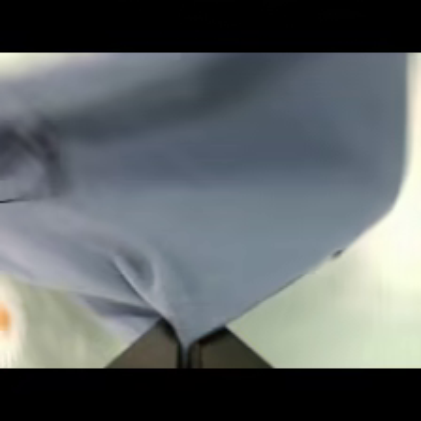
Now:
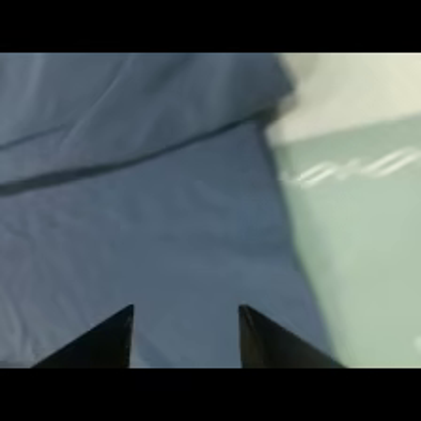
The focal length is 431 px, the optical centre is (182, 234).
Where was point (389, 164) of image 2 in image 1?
out of view
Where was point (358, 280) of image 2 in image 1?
out of view
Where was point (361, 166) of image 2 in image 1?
out of view
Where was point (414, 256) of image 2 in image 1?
out of view
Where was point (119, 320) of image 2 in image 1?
on the gripper
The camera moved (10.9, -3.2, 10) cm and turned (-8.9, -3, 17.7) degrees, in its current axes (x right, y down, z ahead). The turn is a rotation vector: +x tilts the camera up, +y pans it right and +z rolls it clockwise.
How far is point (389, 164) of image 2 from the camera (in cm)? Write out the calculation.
In image 1: out of view, so can't triangulate
Estimated depth ≈ 19.7 cm
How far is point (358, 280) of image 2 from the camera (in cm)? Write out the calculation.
In image 1: out of view, so can't triangulate
Estimated depth ≈ 22.3 cm
